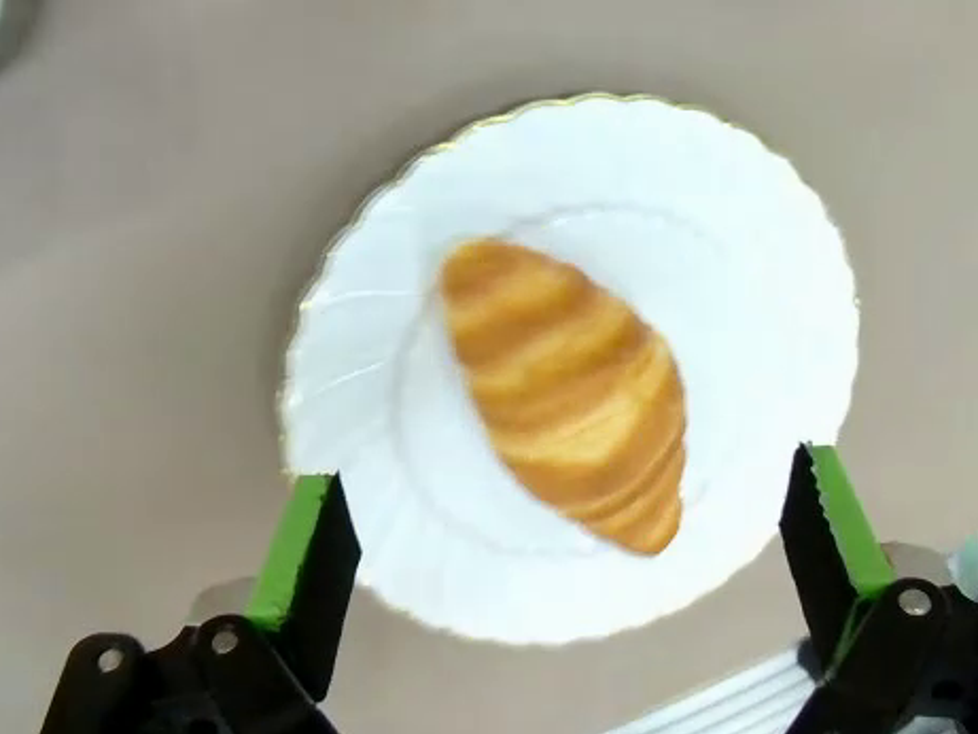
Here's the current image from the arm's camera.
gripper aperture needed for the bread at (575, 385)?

~6.4 cm.

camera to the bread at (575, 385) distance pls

~23.8 cm.

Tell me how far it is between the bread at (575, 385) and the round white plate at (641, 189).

~7.0 cm.

